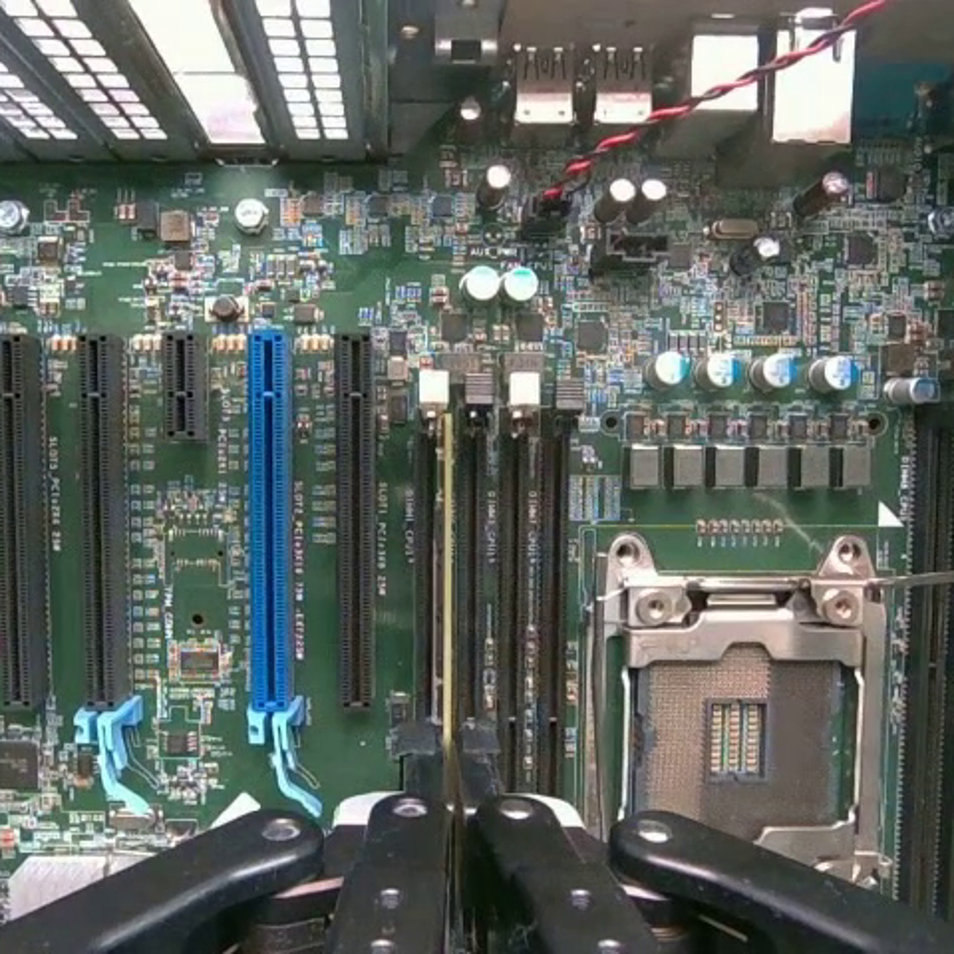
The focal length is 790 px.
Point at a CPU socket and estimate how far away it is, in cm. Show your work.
Location: (736, 724)
Endpoints: (623, 711), (883, 705)
Size in the image = √((883 − 623)² + (711 − 705)²) = 260 px
Actual size ≈ 6.7 cm
Distance = focal length × actual size ÷ size in the image = 790 × 6.7 ÷ 260 = 20.4 cm
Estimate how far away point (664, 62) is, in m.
0.174
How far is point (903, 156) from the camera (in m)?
0.192
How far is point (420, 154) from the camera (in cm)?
19.1
